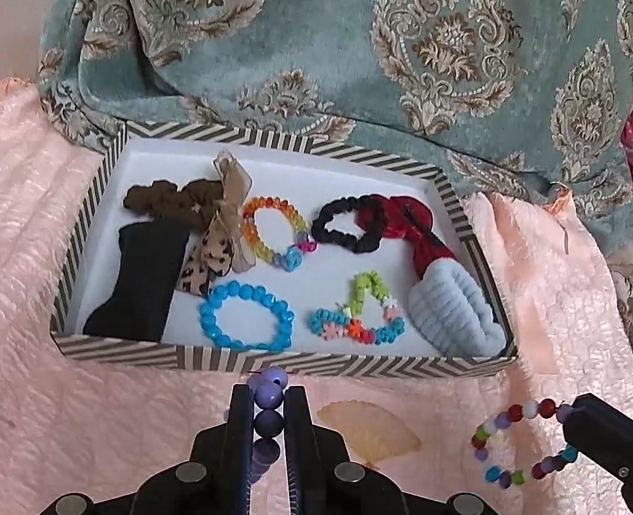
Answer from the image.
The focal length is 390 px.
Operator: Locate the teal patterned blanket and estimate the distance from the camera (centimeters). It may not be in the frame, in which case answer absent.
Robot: (396, 22), 38.8 cm
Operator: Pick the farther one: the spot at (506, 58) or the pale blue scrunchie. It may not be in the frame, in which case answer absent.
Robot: The spot at (506, 58)
